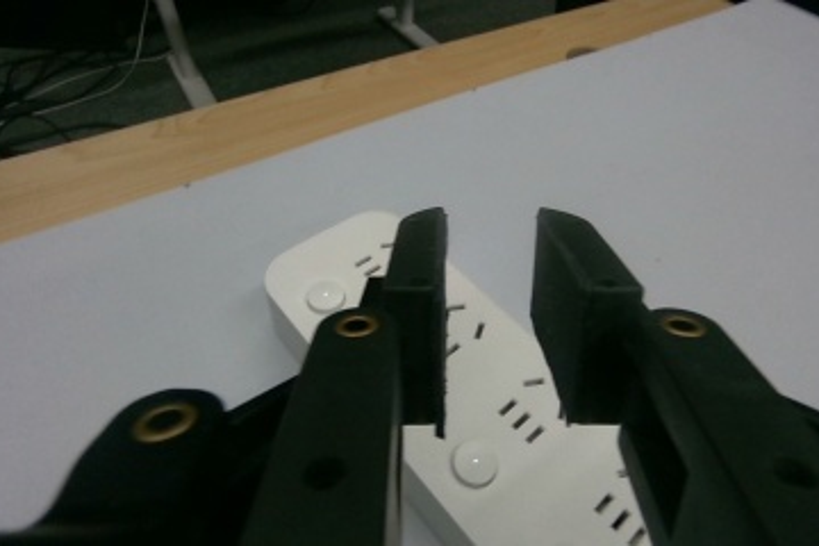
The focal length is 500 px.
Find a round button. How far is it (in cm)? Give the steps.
Pixel: (474, 456)
Edges: (475, 442), (475, 487)
Apparent span = 487 - 442 = 45 px
Real span ≈ 1.4 cm
Distance = focal length · real span / apparent span = 500 · 1.4 / 45 = 15.6 cm
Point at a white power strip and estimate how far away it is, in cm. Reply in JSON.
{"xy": [519, 483], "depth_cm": 15.6}
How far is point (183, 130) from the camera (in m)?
0.331
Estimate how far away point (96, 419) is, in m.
0.188
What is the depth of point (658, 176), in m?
0.314
